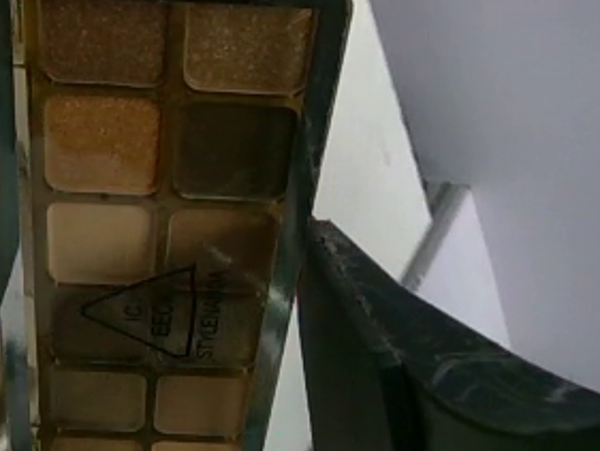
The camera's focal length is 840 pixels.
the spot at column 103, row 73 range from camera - 11.8 cm.
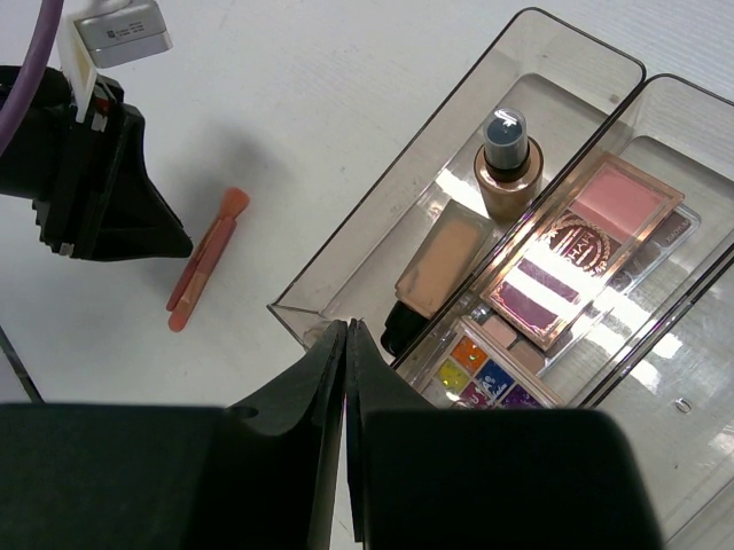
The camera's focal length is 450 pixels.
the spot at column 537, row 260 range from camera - 24.7 cm.
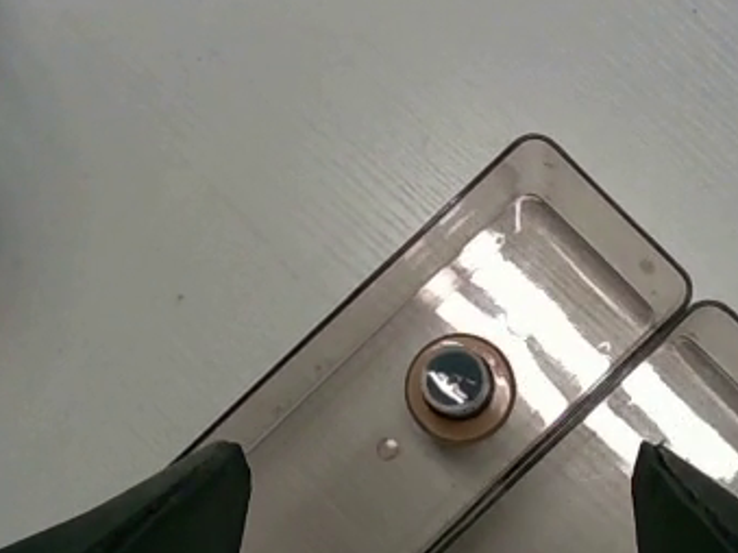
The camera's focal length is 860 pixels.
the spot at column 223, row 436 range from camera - 34.0 cm.
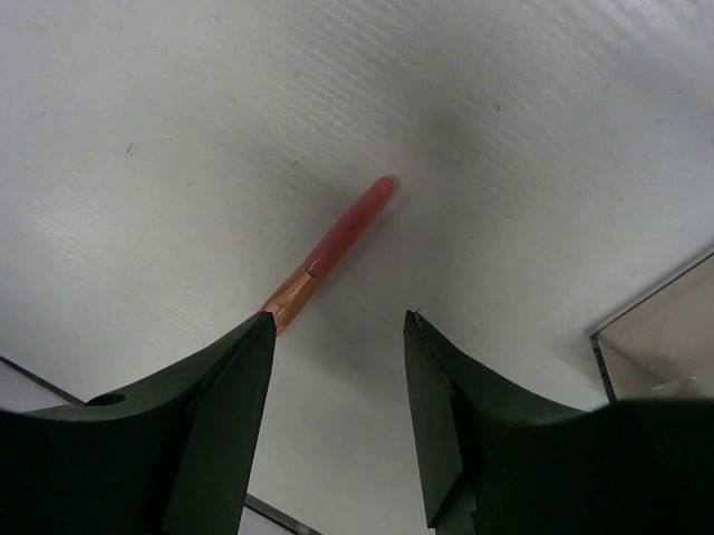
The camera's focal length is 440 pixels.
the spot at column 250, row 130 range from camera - 15.5 cm.
